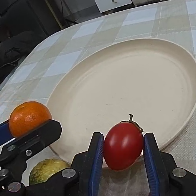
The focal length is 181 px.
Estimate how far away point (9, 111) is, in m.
0.320
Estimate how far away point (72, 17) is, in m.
2.290
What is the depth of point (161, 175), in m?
0.079
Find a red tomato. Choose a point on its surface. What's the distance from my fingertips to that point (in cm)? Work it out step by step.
Where the fingertips would meet: at (124, 144), depth ≈ 12.9 cm
Red tomato: at (124, 146), depth ≈ 10.7 cm
Ahead = object depth − fingertip depth = 10.7 − 12.9 = -2.2 cm
Right of the fingertips ≈ 0.0 cm
Down from the fingertips ≈ -0.5 cm
Distance = √(ahead² + right² + down²) = √((-2.2)² + 0.0² + (-0.5)²) = 2.3 cm
